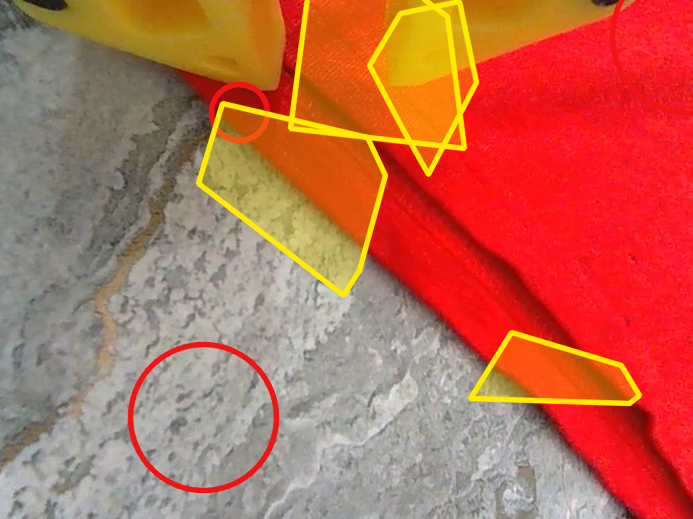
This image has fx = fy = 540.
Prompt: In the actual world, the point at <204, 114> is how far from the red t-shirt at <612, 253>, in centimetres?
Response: 10.5

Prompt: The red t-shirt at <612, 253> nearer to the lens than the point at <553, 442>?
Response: No

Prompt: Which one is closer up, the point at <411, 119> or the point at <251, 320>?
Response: point at <251, 320>

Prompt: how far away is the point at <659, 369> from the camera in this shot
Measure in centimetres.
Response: 13.7

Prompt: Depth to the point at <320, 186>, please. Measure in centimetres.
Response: 9.3

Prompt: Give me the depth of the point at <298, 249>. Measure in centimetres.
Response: 9.0

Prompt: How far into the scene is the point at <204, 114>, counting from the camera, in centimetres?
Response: 8.6

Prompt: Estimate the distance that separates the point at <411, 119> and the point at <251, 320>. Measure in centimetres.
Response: 5.2

